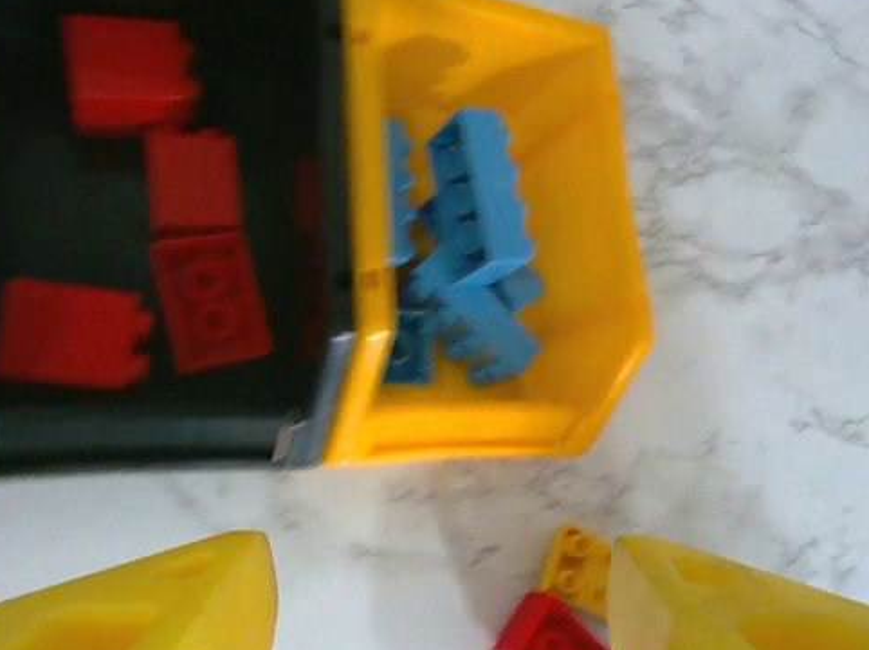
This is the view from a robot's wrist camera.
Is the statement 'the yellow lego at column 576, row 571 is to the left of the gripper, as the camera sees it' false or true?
false
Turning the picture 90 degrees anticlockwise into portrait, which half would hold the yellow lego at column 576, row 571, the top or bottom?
top
